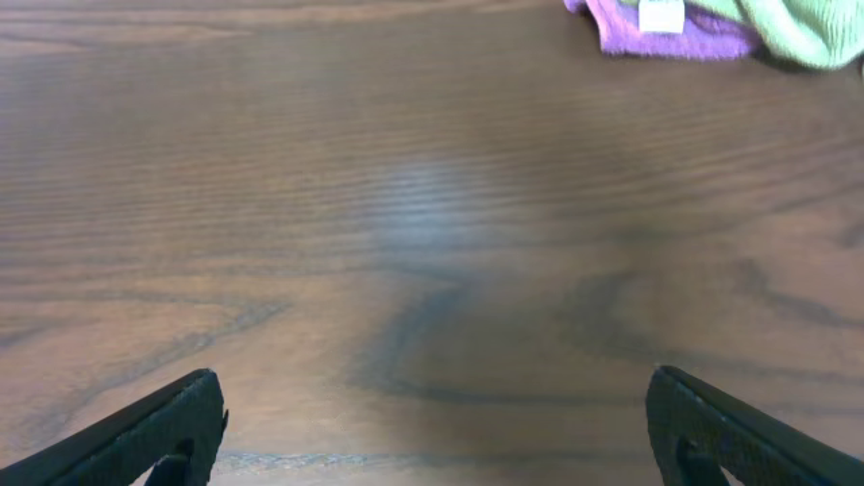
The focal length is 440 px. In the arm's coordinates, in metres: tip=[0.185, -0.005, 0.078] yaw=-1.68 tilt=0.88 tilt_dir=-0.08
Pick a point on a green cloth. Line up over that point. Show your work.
Green cloth: pixel (810, 27)
Where the gripper would land: (438, 426)
Gap right in the image ≈ 0.185 m
Gap up in the image ≈ 0.178 m
Image right, in the arm's axes = (cos(yaw), sin(yaw)) = (cos(-1.68), sin(-1.68)) = (-0.109, -0.994)
Image up, in the arm's axes = (-sin(yaw), cos(yaw)) = (0.994, -0.109)
Move = gap right × image right + gap up × image up = 0.185 × (-0.109, -0.994) + 0.178 × (0.994, -0.109) = (0.157, -0.203) m
Target = tip + move = (0.185, -0.005) + (0.157, -0.203) = (0.342, -0.208) m
Distance to move = √(0.157² + (-0.203)²) = 0.257 m
Lined up before the move (within 0.02 m)? 0.257 ≥ 0.02, so no
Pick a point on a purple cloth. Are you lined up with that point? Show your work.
Purple cloth: pixel (662, 41)
Where the gripper would land: (438, 426)
Gap right in the image ≈ 0.126 m
Gap up in the image ≈ 0.197 m
Image right, in the arm's axes = (cos(yaw), sin(yaw)) = (cos(-1.68), sin(-1.68)) = (-0.109, -0.994)
Image up, in the arm's axes = (-sin(yaw), cos(yaw)) = (0.994, -0.109)
Move = gap right × image right + gap up × image up = 0.126 × (-0.109, -0.994) + 0.197 × (0.994, -0.109) = (0.182, -0.147) m
Target = tip + move = (0.185, -0.005) + (0.182, -0.147) = (0.367, -0.152) m
Distance to move = √(0.182² + (-0.147)²) = 0.234 m
Lined up (within 0.02 m)? 0.234 ≥ 0.02, so no
